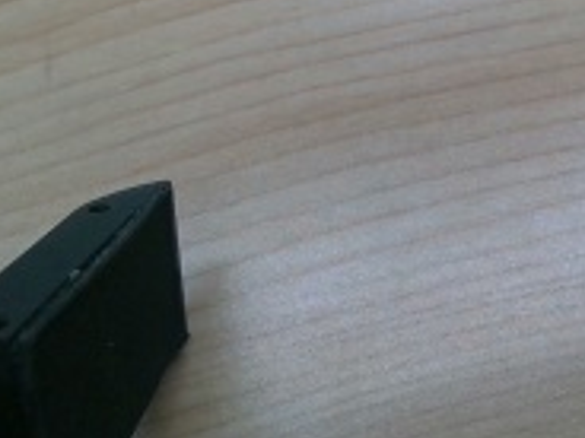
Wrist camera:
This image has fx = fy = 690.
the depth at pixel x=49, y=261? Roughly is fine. 75mm
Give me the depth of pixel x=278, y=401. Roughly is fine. 101mm
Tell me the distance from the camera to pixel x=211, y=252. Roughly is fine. 112mm
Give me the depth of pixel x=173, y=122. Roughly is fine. 123mm
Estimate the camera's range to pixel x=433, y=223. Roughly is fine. 108mm
